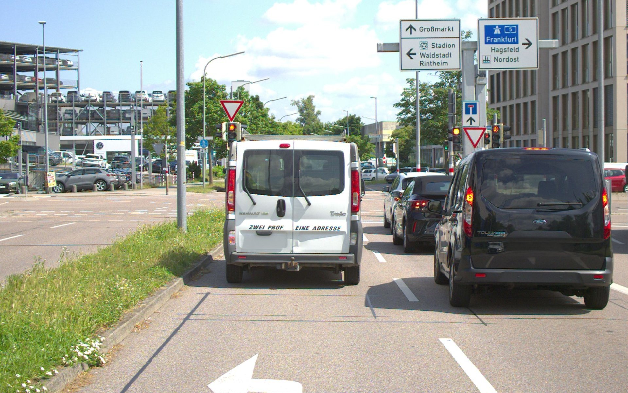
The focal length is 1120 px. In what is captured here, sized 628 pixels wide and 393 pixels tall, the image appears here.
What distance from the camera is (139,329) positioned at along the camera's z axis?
34.8 feet

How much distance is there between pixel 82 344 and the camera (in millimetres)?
8470

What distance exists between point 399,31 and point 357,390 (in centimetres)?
3104

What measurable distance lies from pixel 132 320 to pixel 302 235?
14.4ft

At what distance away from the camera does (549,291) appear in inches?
517

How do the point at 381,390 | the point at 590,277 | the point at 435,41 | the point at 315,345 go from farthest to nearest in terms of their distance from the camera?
the point at 435,41 → the point at 590,277 → the point at 315,345 → the point at 381,390

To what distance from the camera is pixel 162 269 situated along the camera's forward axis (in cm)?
1524

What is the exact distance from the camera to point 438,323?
11595mm

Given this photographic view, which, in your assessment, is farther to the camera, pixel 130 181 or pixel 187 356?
pixel 130 181

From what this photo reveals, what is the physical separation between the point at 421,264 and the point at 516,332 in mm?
8019

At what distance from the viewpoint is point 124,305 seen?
10.6m

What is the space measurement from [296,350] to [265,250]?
508 centimetres

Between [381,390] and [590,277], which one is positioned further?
[590,277]

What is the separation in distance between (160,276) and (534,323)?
511 cm

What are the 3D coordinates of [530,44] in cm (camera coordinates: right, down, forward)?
(746, -502, 3825)

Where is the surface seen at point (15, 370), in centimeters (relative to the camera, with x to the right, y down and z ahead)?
(-192, 114, 727)

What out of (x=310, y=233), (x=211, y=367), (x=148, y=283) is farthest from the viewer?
(x=310, y=233)

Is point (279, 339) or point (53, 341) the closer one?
point (53, 341)

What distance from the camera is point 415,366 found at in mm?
9032

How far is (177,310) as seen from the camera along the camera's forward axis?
12.5m

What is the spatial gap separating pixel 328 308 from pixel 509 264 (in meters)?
2.13

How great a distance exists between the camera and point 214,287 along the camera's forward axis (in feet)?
48.8

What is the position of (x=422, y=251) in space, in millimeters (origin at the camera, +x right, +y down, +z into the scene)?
(2129, 1123, 21565)
